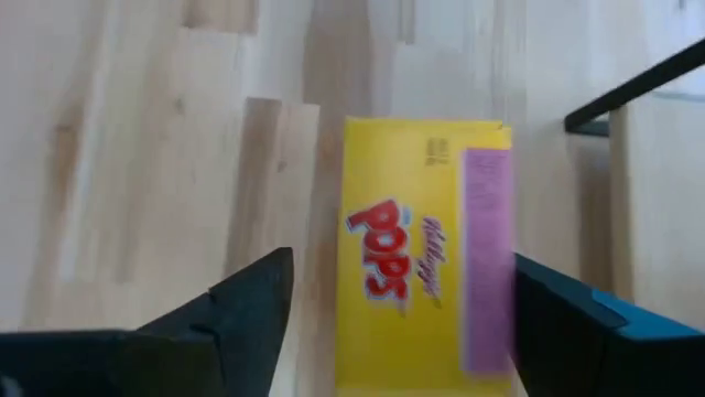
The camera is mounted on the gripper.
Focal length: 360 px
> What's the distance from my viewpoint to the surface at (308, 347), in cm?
19.7
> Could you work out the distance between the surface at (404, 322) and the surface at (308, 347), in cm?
12.9
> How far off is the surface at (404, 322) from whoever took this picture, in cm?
8.5
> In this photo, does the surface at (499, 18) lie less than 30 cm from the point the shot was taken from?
yes
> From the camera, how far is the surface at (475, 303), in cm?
8.7
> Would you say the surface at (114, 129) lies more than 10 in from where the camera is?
no
